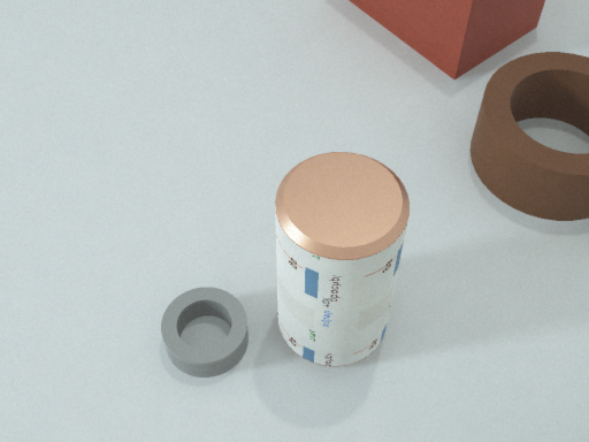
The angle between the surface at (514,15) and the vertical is 0 degrees.
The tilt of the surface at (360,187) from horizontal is 0 degrees.
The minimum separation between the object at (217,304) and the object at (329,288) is 1.9 cm.
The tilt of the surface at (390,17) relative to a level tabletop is 90 degrees.
